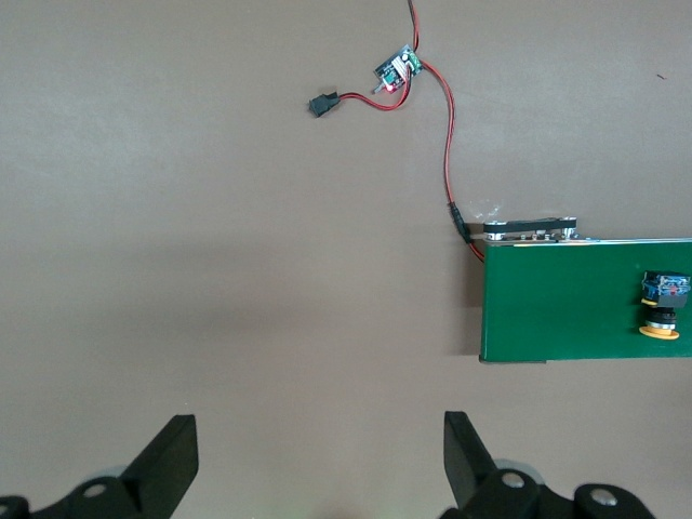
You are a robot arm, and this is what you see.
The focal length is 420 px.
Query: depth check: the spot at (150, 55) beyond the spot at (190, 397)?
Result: No.
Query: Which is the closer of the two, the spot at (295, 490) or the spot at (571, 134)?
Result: The spot at (571, 134).
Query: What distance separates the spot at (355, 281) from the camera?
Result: 57.8 centimeters.
